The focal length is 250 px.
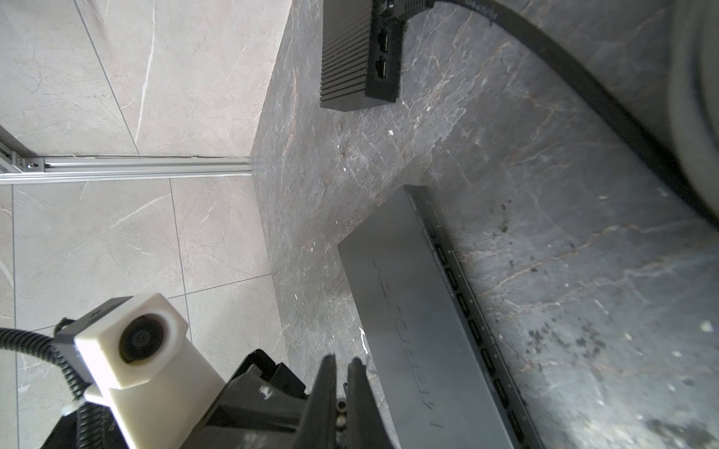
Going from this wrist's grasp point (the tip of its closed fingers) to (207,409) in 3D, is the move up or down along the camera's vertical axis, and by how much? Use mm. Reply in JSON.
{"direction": "down", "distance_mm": 49}

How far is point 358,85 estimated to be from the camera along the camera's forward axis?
17.3cm

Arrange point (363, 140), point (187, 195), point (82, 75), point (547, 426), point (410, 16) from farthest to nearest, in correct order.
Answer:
point (187, 195)
point (82, 75)
point (363, 140)
point (410, 16)
point (547, 426)

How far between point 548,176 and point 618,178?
0.022 metres

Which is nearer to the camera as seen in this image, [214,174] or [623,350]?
[623,350]

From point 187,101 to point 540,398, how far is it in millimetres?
592

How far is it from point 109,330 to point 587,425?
0.218 meters

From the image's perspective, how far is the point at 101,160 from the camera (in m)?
0.541

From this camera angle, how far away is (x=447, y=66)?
0.148 meters

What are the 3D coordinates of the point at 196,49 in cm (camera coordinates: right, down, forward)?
(-22.1, -24.7, 37.8)

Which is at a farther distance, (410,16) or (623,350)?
(410,16)

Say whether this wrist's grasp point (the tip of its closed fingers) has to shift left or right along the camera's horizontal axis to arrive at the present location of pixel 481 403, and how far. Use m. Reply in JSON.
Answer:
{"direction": "right", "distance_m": 0.072}

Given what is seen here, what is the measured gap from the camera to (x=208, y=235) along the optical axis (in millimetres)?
624

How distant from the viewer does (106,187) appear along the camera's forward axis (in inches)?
22.12

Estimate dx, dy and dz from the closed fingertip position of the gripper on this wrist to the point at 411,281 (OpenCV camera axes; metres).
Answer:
(0.044, -0.016, 0.068)

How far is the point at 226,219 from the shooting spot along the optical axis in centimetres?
64.9

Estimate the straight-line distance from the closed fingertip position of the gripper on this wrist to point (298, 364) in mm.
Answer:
447

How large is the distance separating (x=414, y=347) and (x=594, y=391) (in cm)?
8.5

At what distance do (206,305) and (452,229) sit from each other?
60.4 centimetres

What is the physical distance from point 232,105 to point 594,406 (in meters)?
0.594

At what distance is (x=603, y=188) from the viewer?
99mm

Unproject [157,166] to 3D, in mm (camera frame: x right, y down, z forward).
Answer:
(-438, -129, 592)

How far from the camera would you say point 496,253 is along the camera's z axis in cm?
13.8

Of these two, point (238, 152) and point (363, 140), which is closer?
point (363, 140)

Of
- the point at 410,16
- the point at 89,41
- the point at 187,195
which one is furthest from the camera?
the point at 187,195

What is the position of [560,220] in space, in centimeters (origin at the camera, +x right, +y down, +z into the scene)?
(9.6, -0.2, 11.2)

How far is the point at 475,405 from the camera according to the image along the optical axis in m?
0.133
